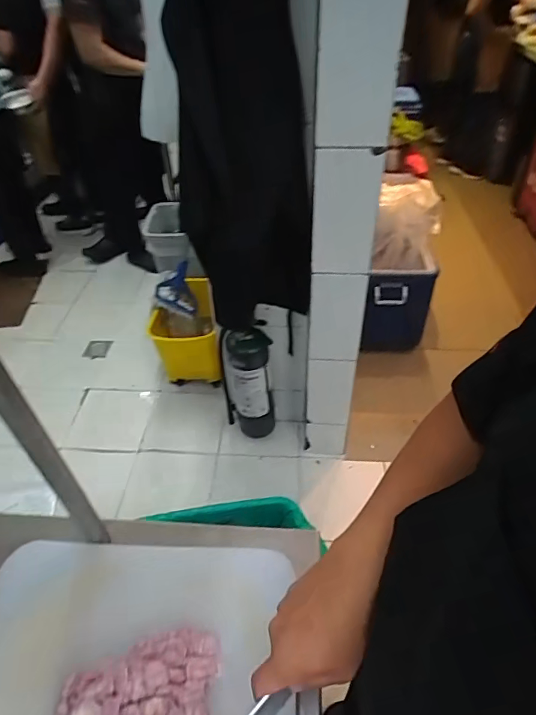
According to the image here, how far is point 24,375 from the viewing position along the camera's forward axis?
1969mm

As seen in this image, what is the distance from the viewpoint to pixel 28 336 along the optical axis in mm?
2052

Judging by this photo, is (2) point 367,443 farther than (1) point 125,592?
Yes

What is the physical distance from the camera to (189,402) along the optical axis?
1.756 meters

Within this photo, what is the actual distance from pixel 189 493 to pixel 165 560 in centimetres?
104.6

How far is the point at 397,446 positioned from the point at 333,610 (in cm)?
132.9

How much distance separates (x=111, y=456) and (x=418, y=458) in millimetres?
1415

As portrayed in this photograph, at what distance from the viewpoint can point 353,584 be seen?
0.376 metres

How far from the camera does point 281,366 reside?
144.2 centimetres

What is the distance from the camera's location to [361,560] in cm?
38.4

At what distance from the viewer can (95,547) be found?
0.544 metres

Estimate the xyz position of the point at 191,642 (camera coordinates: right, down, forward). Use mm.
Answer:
(-78, 288, 463)

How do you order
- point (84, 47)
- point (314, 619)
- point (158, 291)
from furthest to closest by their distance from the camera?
point (84, 47), point (158, 291), point (314, 619)

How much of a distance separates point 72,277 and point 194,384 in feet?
3.793

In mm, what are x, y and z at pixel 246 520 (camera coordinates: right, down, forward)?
(-47, 362, 1015)

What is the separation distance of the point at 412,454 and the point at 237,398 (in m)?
1.026

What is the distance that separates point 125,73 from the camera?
2.042m

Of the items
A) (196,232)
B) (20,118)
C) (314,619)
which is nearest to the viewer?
(314,619)

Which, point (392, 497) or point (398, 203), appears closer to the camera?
point (392, 497)

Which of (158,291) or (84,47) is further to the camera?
(84,47)

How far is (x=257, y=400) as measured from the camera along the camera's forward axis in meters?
1.463

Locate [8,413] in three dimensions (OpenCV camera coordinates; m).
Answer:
(-0.227, 0.049, 0.396)

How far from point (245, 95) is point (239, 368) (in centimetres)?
73.2
